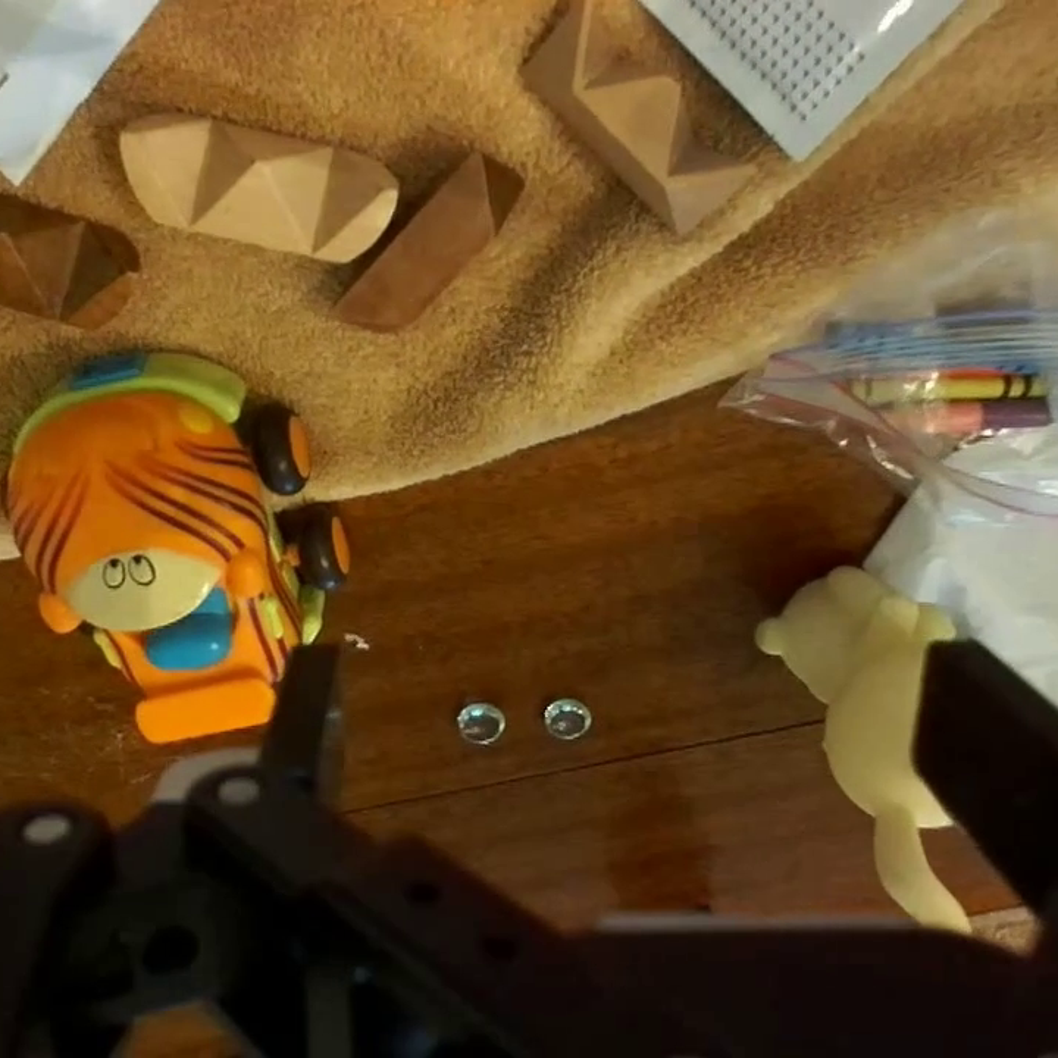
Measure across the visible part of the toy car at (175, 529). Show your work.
Real size ≈ 12.3 cm
Opposite edges: (109, 358), (251, 725)
Size in the image = sqrt((251 - 109)^2 + (725 - 358)^2) = 394 px
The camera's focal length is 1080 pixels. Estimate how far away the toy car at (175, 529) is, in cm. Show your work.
Distance from the camera = focal length * real size / size in the image = 1080 * 12.3 / 394 = 33.7 cm
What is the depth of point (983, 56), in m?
0.289
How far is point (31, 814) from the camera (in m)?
0.108
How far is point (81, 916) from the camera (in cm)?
10.3
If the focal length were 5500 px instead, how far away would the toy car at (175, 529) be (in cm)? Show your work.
Distance from the camera = focal length * real size / size in the image = 5500 * 12.3 / 394 = 171.7 cm
